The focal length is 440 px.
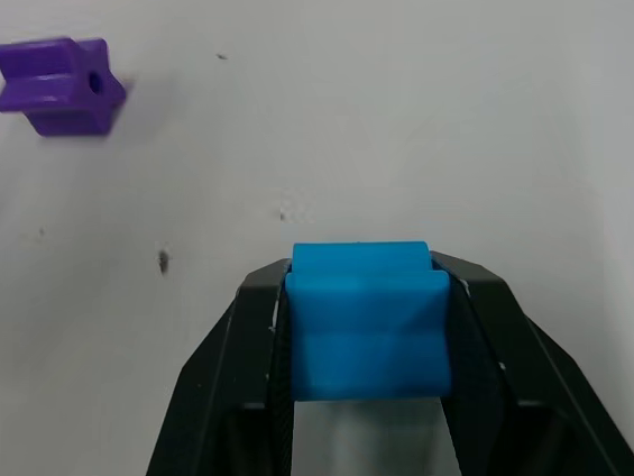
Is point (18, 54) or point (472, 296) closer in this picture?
point (472, 296)

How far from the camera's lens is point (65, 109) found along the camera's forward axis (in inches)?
5.76

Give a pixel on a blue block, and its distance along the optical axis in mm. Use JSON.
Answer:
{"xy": [371, 321], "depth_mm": 79}

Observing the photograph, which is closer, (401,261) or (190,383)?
(190,383)

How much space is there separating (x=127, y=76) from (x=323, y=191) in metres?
0.106

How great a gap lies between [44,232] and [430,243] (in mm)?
117

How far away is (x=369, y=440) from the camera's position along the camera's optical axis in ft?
0.293

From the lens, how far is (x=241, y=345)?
6.5 cm

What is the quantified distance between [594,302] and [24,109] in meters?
0.178

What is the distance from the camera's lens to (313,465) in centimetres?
8.9

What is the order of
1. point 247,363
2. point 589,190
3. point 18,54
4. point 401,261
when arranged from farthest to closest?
1. point 18,54
2. point 589,190
3. point 401,261
4. point 247,363

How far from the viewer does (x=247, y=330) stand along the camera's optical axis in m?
0.067

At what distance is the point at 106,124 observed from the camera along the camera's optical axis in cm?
15.6

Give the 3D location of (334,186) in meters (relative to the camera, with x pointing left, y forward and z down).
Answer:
(-0.005, 0.126, -0.015)

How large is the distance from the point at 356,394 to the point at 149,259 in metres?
0.074

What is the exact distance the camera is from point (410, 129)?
0.436ft

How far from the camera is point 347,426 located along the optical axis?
91 mm

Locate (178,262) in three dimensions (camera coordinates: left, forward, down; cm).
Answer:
(3.8, 12.2, 0.7)
